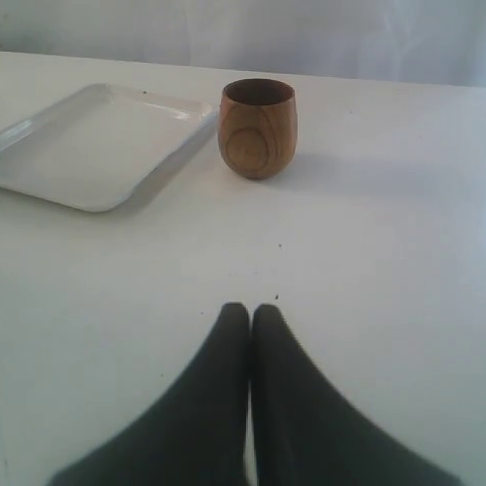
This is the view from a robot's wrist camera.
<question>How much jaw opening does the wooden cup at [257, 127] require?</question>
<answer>Approx. 72 mm.</answer>
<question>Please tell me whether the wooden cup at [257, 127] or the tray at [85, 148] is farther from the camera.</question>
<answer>The tray.</answer>
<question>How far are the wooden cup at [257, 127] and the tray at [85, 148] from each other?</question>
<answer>Approx. 200 mm.</answer>
